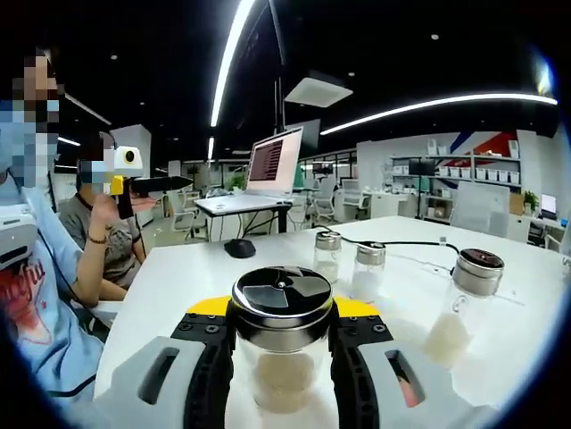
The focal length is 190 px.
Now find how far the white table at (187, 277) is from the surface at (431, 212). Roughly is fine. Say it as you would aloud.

Five hundred thirty-eight centimetres.

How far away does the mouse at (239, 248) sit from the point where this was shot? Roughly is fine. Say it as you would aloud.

Forty-five centimetres.

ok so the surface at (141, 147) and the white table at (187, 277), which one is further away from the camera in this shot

The surface at (141, 147).

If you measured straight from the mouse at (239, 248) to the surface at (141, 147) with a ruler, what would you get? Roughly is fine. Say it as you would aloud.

Four hundred eighty centimetres.

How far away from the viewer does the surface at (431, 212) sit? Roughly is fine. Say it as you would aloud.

Three hundred eighty-three centimetres.

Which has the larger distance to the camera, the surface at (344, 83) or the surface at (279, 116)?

The surface at (344, 83).

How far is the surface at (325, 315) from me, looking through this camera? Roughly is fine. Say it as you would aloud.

Eight centimetres.

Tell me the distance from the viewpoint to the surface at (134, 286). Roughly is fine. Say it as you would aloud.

Twenty-six centimetres.

